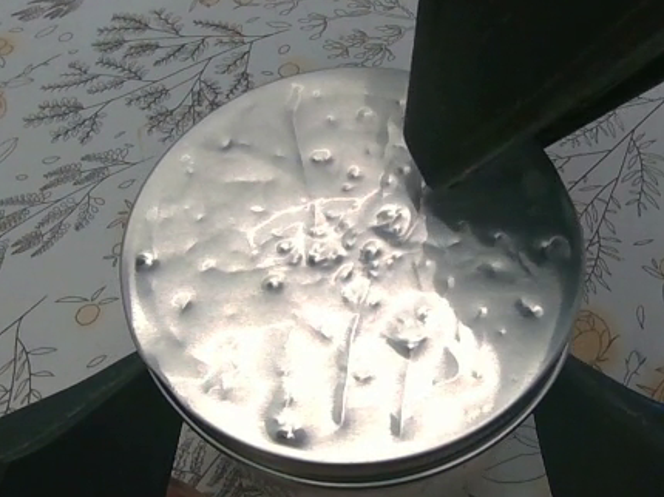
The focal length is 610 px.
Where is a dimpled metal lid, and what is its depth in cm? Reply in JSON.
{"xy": [348, 323], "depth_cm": 10.0}
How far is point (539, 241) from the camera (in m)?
0.105
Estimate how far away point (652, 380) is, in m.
0.197
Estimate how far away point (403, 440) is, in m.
0.092
